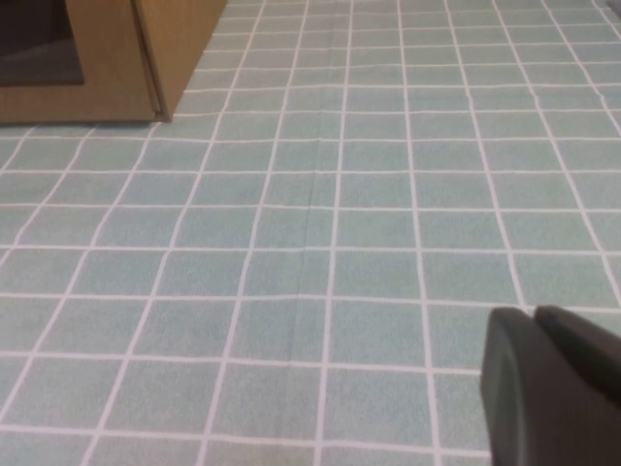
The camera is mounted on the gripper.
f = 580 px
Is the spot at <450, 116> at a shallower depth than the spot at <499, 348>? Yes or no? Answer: No.
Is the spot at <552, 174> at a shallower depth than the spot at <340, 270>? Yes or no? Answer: No.
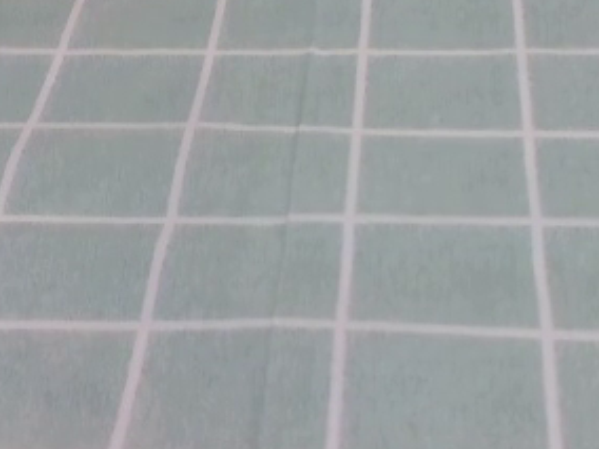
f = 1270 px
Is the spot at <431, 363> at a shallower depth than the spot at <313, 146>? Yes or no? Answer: Yes.
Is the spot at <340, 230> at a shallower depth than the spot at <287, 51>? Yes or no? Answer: Yes.
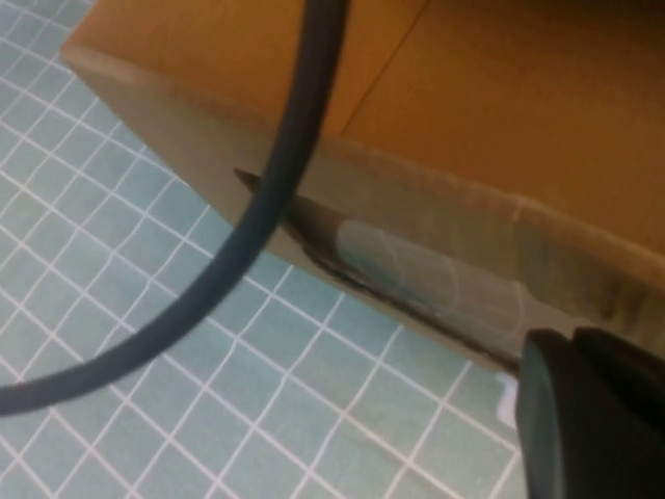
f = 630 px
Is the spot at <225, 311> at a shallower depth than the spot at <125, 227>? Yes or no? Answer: Yes.
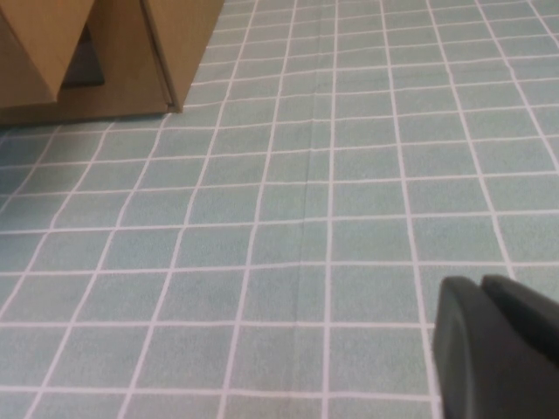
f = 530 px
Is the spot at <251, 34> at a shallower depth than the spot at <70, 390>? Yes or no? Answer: No.
